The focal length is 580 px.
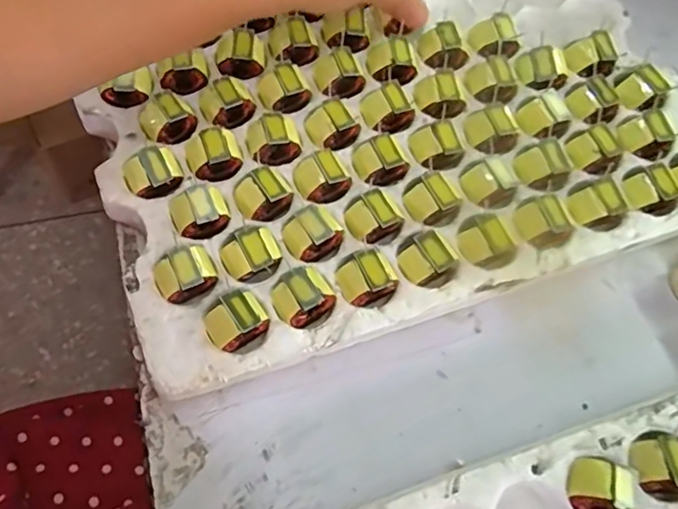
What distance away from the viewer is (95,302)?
101.5 centimetres

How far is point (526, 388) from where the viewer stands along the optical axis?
1.165 feet

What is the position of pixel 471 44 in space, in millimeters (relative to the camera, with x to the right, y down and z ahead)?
(86, -140, 401)

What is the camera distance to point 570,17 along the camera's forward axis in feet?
1.415

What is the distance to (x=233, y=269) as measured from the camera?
30.7cm

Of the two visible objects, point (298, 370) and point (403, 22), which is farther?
point (403, 22)

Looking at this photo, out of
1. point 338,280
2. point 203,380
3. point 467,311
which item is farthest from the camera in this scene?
point 467,311

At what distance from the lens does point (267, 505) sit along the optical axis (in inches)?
11.89

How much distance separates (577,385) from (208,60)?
298 millimetres

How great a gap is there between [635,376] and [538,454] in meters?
0.098

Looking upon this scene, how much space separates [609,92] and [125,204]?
305mm

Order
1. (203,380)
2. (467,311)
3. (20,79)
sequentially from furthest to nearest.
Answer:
(467,311) > (203,380) > (20,79)

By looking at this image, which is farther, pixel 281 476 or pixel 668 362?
pixel 668 362

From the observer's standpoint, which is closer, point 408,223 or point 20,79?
point 20,79

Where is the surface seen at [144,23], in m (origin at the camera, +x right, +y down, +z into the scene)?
(-0.090, -0.107, 0.254)

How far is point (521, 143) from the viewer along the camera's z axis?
37.6cm

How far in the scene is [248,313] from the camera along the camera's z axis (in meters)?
0.293

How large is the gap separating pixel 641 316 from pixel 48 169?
1.059 meters

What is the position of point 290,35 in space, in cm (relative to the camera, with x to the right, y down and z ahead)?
(-3.3, -14.2, 37.0)

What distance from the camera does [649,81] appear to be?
0.404 meters

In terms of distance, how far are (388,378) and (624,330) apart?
0.492 ft

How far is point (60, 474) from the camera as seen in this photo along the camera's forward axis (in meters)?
0.421

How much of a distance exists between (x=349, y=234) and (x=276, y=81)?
0.107 metres
